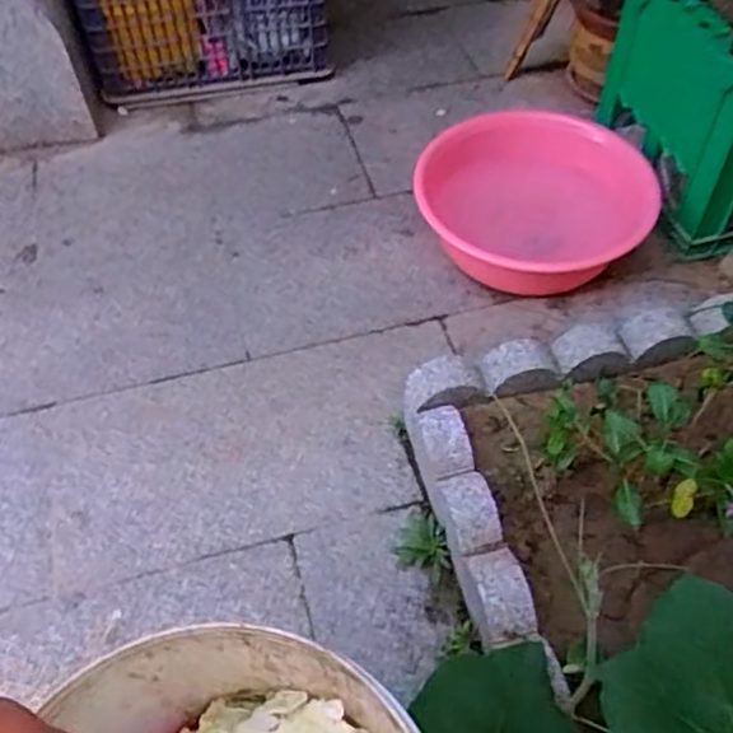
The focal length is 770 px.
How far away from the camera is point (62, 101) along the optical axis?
1452 mm

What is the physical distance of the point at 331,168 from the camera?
58.13 inches

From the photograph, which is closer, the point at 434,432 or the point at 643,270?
the point at 434,432

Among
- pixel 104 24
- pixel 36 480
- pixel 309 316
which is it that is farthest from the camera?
pixel 104 24

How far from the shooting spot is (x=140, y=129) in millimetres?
1539

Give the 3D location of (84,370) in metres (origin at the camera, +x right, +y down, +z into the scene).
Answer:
(-0.432, 0.007, 1.175)

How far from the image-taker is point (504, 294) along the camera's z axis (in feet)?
4.115

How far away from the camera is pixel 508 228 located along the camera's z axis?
4.191ft

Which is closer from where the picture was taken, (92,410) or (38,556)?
(38,556)

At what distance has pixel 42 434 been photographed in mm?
1103

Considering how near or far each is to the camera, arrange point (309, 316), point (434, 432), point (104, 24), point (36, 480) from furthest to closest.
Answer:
point (104, 24) → point (309, 316) → point (36, 480) → point (434, 432)

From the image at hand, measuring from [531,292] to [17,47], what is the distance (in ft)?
3.290

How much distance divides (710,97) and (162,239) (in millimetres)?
932

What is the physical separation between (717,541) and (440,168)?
0.726 meters

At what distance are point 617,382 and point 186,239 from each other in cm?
76.9

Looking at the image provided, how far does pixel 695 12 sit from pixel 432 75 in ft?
1.992

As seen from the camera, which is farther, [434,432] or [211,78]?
[211,78]

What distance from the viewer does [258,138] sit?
1.549 metres

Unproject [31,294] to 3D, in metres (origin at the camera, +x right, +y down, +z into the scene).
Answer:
(-0.560, -0.120, 1.278)

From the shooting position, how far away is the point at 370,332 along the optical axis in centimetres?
121.8

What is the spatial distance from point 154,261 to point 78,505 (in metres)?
0.472

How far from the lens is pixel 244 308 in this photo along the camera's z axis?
1235 mm

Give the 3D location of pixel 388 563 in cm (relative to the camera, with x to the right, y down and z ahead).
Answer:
(2.8, 24.8, 96.6)
